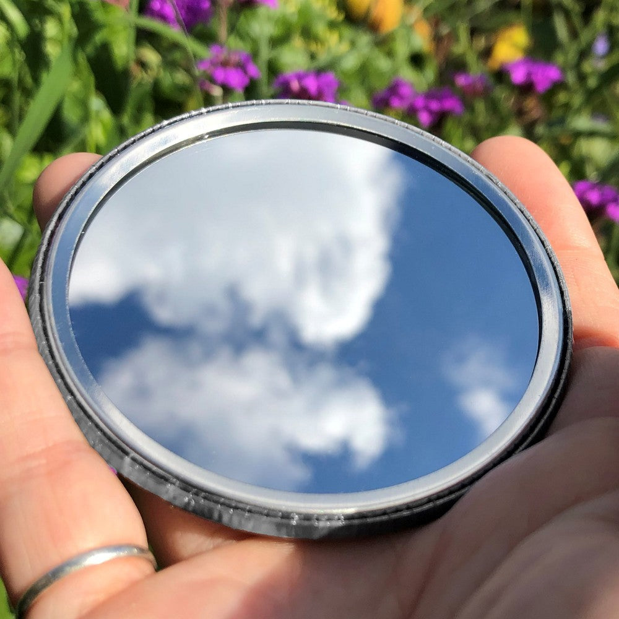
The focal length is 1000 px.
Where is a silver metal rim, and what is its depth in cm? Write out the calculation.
Position in the image: (246, 494)
Edge pixels: (34, 312), (569, 338)
Span in the image = √((569 − 34)² + (338 − 312)²) = 536 px
Actual span ≈ 7.5 cm
Depth = focal length × actual span / span in the image = 1000 × 7.5 / 536 = 14.0 cm
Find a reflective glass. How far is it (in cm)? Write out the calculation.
Position in the image: (303, 311)
Edge pixels: (72, 270), (536, 351)
Span in the image = √((536 − 72)² + (351 − 270)²) = 471 px
Actual span ≈ 6.9 cm
Depth = focal length × actual span / span in the image = 1000 × 6.9 / 471 = 14.6 cm
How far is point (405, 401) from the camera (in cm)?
14.1
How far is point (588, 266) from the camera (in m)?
0.160
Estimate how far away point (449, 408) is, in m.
0.141
